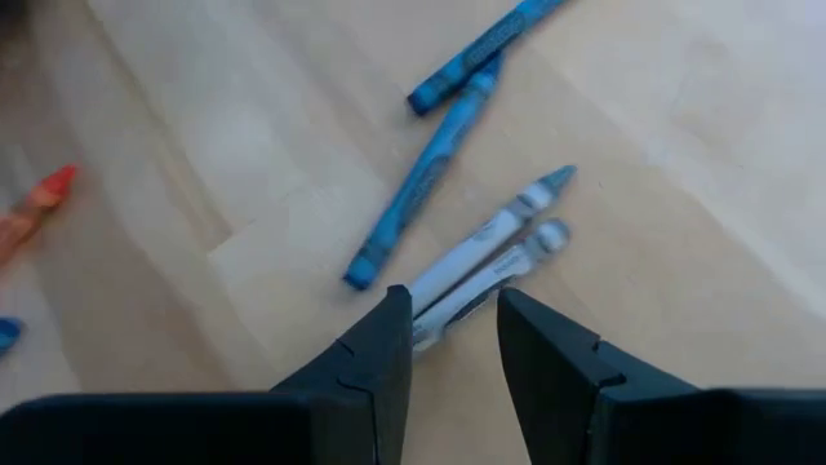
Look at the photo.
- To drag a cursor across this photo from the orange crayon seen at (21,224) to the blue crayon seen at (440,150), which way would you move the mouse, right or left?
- right
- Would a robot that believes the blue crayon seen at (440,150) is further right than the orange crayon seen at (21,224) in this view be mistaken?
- no
